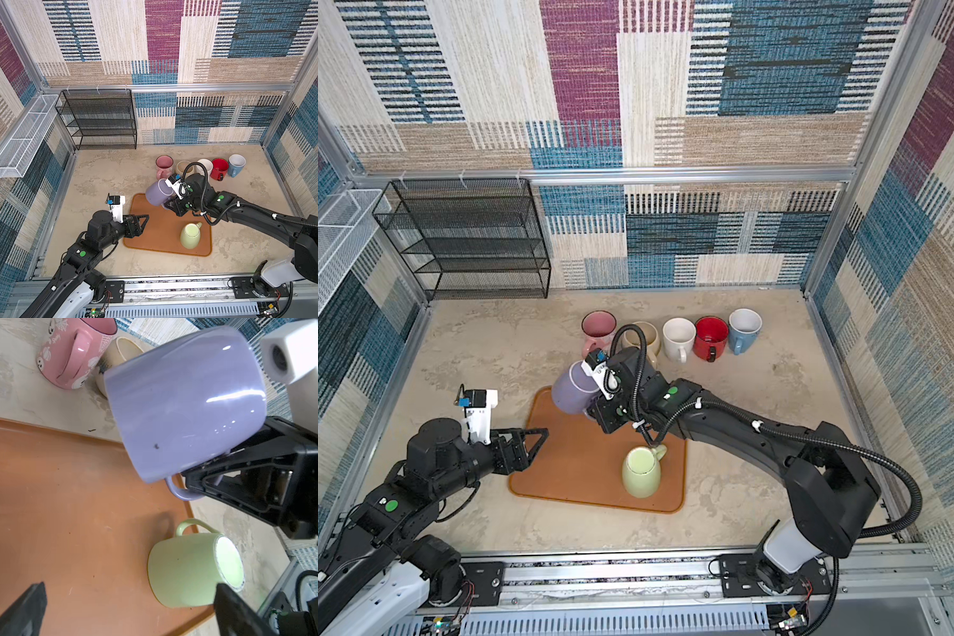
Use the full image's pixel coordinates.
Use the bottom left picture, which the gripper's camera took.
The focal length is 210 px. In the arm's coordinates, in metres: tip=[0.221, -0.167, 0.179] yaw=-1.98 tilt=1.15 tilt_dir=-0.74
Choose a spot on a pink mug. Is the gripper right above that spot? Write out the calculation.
Pink mug: pixel (54, 347)
Spot straight below the gripper: (28, 591)
Error right in the picture ~ -0.043 m (measured parallel to the ground, though from here the point appears right of the landing spot)
Error up in the picture ~ 0.282 m
Picture right, in the arm's axes = (cos(yaw), sin(yaw)) = (cos(-1.98), sin(-1.98)) = (-0.398, -0.917)
Picture up, in the arm's axes = (-sin(yaw), cos(yaw)) = (0.917, -0.398)
Move = error right * picture right + error up * picture up = -0.043 * (-0.398, -0.917) + 0.282 * (0.917, -0.398) = (0.276, -0.073) m
Goal = tip + move = (0.221, -0.167) + (0.276, -0.073) = (0.497, -0.240) m
Distance to move = sqrt(0.276**2 + (-0.073)**2) = 0.285 m
Lined up (within 0.02 m)? 0.285 >= 0.02, so no
